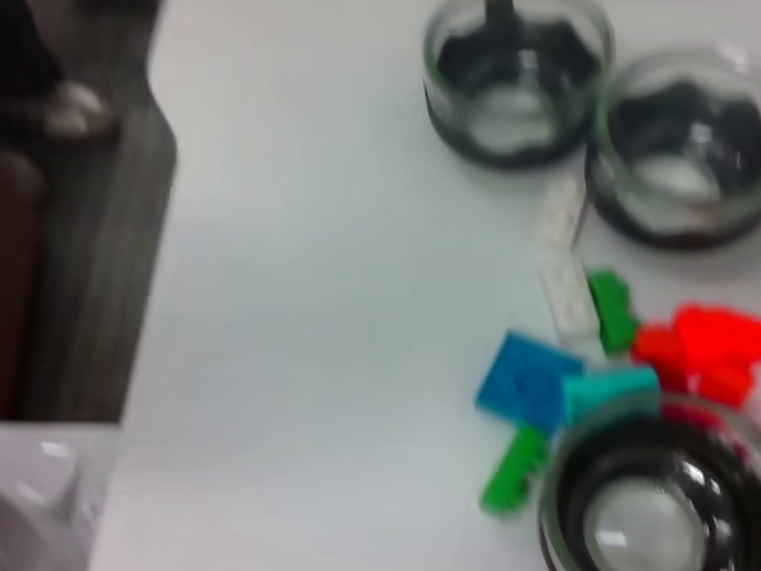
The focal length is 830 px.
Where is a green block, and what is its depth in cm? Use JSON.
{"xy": [525, 459], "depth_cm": 29.6}
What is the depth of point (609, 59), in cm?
33.5
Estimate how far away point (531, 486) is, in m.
0.303
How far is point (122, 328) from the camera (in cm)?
126.1
